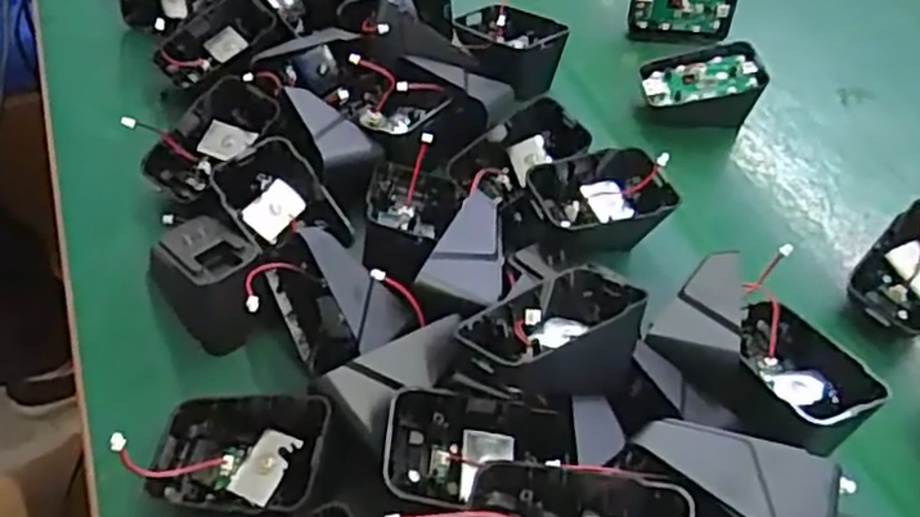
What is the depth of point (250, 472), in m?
0.299
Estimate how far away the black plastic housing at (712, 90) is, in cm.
49.7
